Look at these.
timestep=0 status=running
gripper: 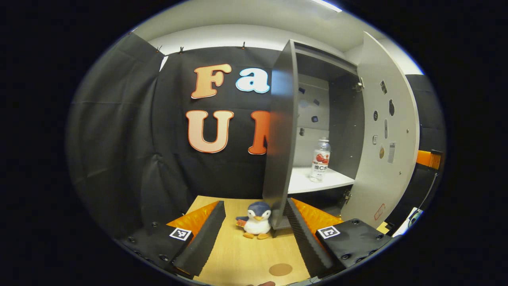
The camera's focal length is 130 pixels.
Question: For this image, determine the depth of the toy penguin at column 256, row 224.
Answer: 18 inches

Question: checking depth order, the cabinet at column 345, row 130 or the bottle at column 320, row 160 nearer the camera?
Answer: the bottle

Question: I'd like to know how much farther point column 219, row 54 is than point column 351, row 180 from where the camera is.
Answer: 14 inches

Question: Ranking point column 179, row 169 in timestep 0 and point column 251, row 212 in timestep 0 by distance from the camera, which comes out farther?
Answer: point column 179, row 169 in timestep 0

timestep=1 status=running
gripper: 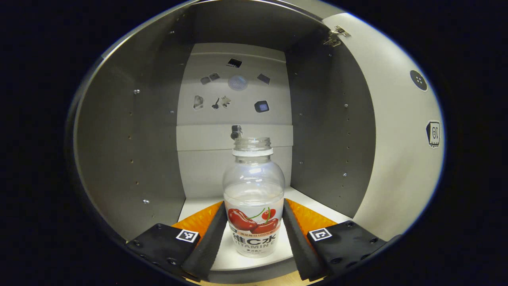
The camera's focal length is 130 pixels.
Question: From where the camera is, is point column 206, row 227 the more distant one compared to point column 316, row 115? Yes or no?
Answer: no

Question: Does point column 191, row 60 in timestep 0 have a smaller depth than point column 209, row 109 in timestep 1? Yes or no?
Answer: no

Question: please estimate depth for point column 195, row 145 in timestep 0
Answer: 32 inches

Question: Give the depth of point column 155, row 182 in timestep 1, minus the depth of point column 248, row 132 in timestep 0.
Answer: -27 inches

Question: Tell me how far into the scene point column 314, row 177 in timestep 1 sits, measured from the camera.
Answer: 12 inches

